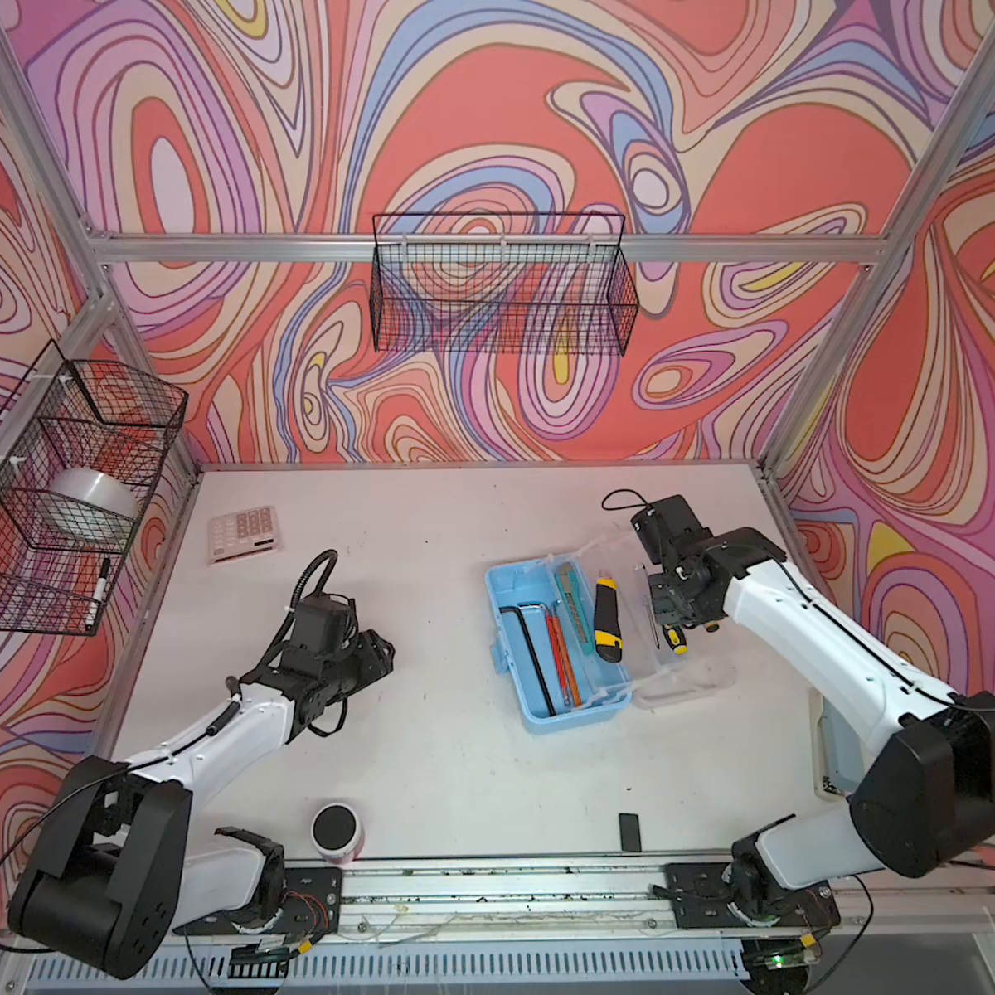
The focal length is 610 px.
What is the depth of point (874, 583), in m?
0.974
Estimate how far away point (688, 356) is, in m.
1.095
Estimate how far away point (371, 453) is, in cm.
126.3
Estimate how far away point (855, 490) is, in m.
1.024
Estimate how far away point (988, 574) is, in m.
0.760
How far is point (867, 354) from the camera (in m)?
1.004
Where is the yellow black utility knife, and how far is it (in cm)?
(609, 646), 88.6 cm
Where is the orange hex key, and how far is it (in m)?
(571, 677), 0.936 m
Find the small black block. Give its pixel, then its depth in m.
(630, 834), 0.795 m
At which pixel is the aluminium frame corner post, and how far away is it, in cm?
(831, 372), 108.9 cm
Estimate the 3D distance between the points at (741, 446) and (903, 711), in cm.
91.9
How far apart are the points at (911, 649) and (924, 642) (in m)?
0.032
